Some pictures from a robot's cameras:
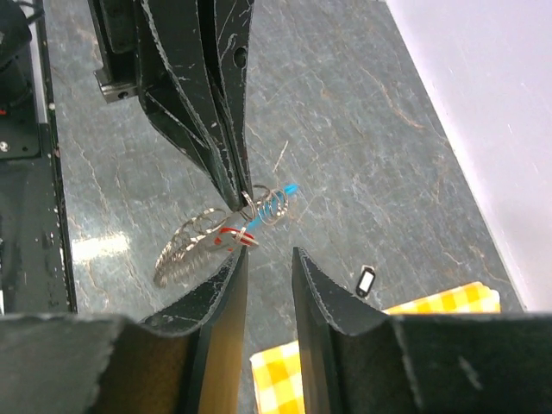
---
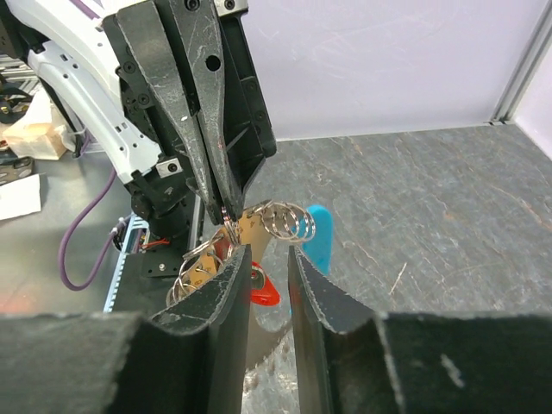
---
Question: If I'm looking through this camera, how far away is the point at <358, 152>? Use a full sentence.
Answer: By my estimate, the point at <358, 152> is 72.8cm from the camera.

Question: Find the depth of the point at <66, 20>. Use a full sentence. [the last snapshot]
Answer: The range from the camera to the point at <66, 20> is 33.4cm.

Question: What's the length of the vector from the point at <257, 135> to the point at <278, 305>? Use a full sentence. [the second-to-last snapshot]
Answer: The real-world distance between the point at <257, 135> and the point at <278, 305> is approximately 26.7cm.

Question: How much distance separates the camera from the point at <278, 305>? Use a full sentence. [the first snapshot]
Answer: The distance from the camera to the point at <278, 305> comes out to 46.4cm.

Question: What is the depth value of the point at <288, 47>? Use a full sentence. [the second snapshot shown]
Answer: From where the picture was taken, the point at <288, 47> is about 69.3cm away.

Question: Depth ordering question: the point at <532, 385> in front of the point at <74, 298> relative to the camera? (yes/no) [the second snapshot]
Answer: yes

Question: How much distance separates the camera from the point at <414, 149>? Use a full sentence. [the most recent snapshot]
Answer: In camera coordinates, the point at <414, 149> has a depth of 72.5cm.

